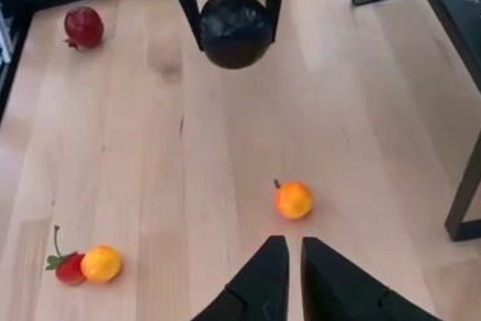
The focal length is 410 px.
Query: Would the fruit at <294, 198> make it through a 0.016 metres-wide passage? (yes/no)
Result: no
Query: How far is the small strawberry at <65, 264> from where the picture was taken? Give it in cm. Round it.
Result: Somewhere near 36 centimetres.
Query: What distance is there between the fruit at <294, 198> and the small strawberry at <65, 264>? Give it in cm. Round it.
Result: Roughly 21 centimetres in a straight line.
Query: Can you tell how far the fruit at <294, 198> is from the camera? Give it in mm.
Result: Approximately 344 millimetres.
